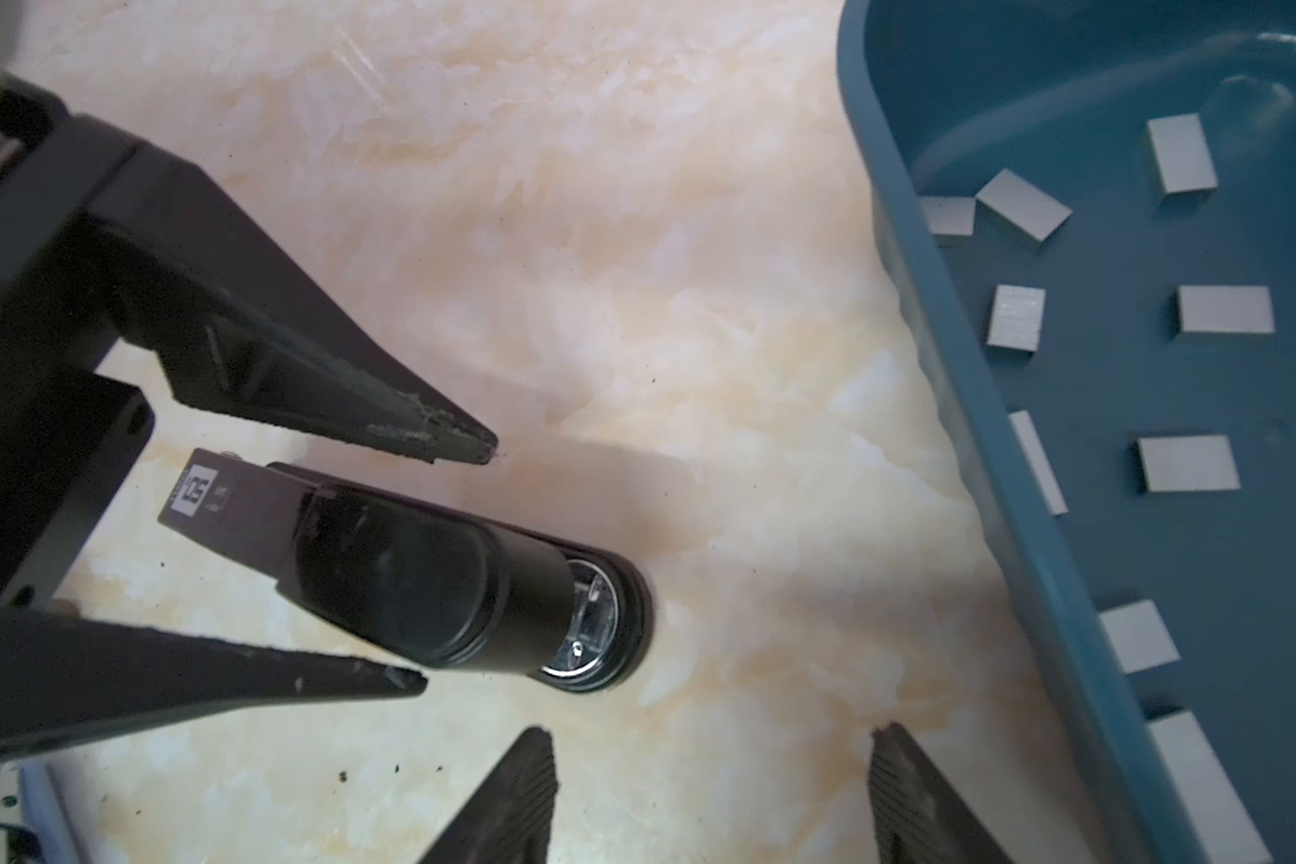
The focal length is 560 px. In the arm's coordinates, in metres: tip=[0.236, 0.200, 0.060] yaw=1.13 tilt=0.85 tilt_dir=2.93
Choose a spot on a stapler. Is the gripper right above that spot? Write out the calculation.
Stapler: at (433, 577)
Spot straight below the gripper: (754, 723)
Offset right in the image ~ -0.052 m
Offset up in the image ~ 0.028 m
Image right, in the arm's axes = (cos(yaw), sin(yaw)) = (cos(1.13), sin(1.13)) = (0.427, 0.904)
Image up, in the arm's axes = (-sin(yaw), cos(yaw)) = (-0.904, 0.427)
Move = offset right * image right + offset up * image up = -0.052 * (0.427, 0.904) + 0.028 * (-0.904, 0.427) = (-0.048, -0.035) m
Target = tip + move = (0.236, 0.200) + (-0.048, -0.035) = (0.188, 0.165) m
Length of the move = sqrt((-0.048)**2 + (-0.035)**2) = 0.059 m
Lined up (within 0.02 m)? 0.059 >= 0.02, so no
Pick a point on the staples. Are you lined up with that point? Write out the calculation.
Staples: at (1187, 463)
Spot straight below the gripper: (754, 723)
Offset right in the image ~ 0.107 m
Offset up in the image ~ 0.055 m
Image right, in the arm's axes = (cos(yaw), sin(yaw)) = (cos(1.13), sin(1.13)) = (0.427, 0.904)
Image up, in the arm's axes = (-sin(yaw), cos(yaw)) = (-0.904, 0.427)
Move = offset right * image right + offset up * image up = 0.107 * (0.427, 0.904) + 0.055 * (-0.904, 0.427) = (-0.004, 0.120) m
Target = tip + move = (0.236, 0.200) + (-0.004, 0.120) = (0.232, 0.320) m
Length of the move = sqrt((-0.004)**2 + 0.120**2) = 0.120 m
Lined up (within 0.02 m)? 0.120 >= 0.02, so no
